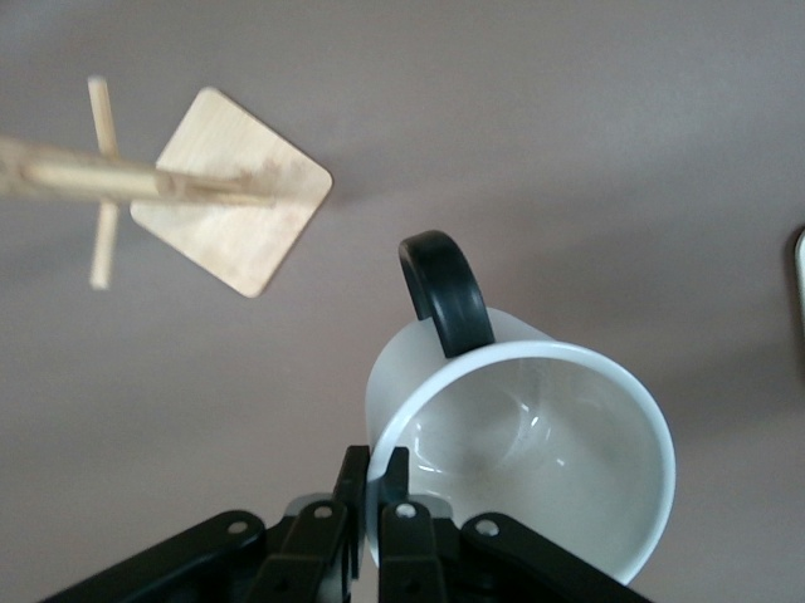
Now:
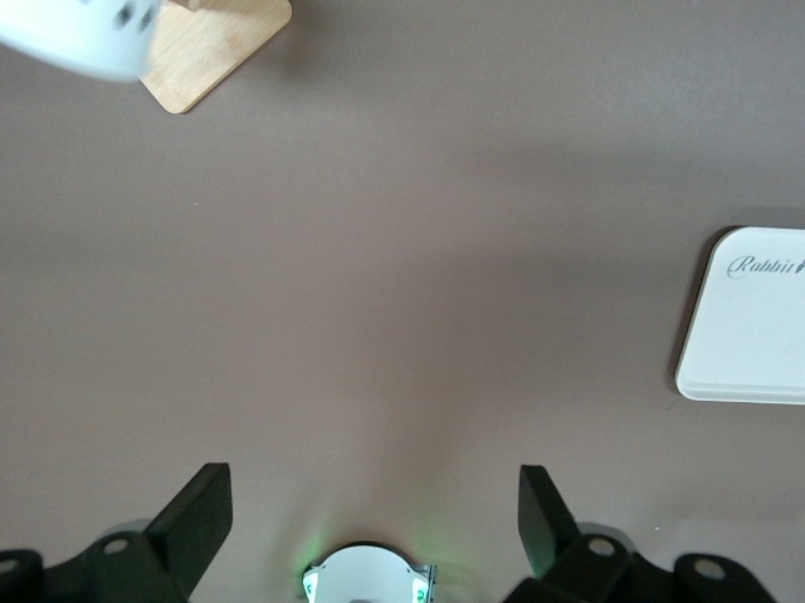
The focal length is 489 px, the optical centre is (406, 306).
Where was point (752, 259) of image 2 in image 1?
out of view
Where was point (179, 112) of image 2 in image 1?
[257, 294]
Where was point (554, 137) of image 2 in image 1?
[598, 202]
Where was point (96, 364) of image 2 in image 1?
hidden
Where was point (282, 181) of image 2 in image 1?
[362, 323]
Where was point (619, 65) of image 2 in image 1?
[634, 122]
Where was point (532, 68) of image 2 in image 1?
[556, 151]
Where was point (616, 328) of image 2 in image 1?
[728, 357]
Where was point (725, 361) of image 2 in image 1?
out of view
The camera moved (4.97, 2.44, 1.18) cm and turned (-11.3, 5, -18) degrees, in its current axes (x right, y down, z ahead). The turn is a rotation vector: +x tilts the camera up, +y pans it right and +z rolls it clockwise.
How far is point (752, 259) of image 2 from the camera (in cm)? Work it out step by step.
Match in image 1: out of view, so can't triangulate
Depth ≈ 54.8 cm
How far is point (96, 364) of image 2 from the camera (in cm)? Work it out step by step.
Match in image 1: hidden, so can't triangulate
Depth ≈ 60.2 cm
